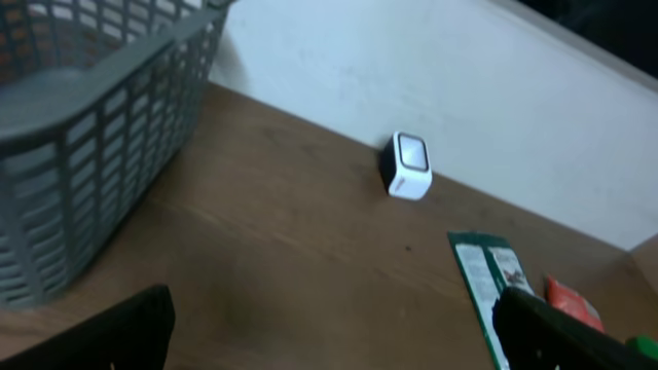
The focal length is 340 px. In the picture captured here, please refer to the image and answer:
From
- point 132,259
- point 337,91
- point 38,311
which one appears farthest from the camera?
point 337,91

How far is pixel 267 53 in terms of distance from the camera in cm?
66.6

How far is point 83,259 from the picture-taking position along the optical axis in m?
0.329

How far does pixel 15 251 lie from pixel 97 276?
151 mm

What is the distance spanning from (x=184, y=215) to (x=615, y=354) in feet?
1.587

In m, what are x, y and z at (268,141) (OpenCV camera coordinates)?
(-0.122, -0.087, 0.653)

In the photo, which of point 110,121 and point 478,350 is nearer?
point 110,121

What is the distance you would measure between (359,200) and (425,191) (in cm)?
15.1

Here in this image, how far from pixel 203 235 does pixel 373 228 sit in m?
0.290

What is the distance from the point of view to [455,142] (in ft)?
2.514

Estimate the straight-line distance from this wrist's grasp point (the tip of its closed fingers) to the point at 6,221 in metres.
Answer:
0.231

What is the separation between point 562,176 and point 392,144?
1.502 ft

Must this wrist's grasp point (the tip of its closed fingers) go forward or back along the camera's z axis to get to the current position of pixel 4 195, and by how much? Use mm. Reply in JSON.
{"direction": "forward", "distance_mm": 93}

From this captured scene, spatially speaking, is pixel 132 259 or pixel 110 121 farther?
pixel 132 259

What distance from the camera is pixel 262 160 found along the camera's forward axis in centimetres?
60.7

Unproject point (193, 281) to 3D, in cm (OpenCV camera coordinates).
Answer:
(-16.9, 11.7, 40.8)

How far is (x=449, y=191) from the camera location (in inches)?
30.98

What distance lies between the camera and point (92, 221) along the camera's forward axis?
0.976 feet

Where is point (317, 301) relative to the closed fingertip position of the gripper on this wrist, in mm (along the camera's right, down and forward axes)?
(-19, 125, 360)

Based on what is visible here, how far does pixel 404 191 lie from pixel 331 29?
34.6 centimetres

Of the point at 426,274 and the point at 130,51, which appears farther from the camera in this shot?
the point at 426,274

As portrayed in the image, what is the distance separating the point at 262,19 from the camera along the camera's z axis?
62.3cm

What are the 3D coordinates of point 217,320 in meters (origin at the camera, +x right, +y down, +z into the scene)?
(-0.133, 0.157, 0.388)

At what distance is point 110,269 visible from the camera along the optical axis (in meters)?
0.380

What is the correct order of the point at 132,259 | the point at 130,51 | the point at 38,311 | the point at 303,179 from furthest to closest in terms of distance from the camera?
the point at 303,179
the point at 132,259
the point at 38,311
the point at 130,51

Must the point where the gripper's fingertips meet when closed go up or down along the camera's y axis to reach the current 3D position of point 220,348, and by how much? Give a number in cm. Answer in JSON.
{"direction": "down", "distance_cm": 14.8}

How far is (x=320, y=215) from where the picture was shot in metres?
0.571
